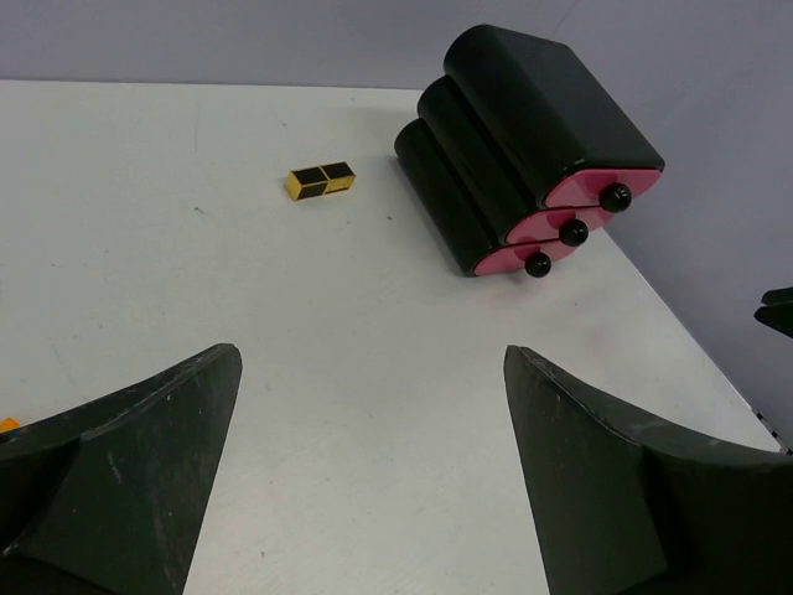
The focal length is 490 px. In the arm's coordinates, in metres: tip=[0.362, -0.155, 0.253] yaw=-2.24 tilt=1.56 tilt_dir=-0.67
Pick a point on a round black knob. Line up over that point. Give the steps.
Round black knob: at (615, 197)
Where the gripper would land: (225, 531)
Gap right in the picture ≈ 0.282 m
Gap up in the picture ≈ 0.302 m
Picture right, in the arm's axes = (cos(yaw), sin(yaw)) = (cos(-2.24), sin(-2.24)) = (-0.620, -0.784)
Picture up, in the arm's axes = (-sin(yaw), cos(yaw)) = (0.784, -0.620)
Move = gap right · picture right + gap up · picture up = 0.282 · (-0.620, -0.784) + 0.302 · (0.784, -0.620) = (0.062, -0.408) m
Target = tip + move = (0.362, -0.155) + (0.062, -0.408) = (0.424, -0.563) m
Length of the move = √(0.062² + (-0.408)²) = 0.413 m
Lined up before moving (within 0.02 m)? 0.413 ≥ 0.02, so no
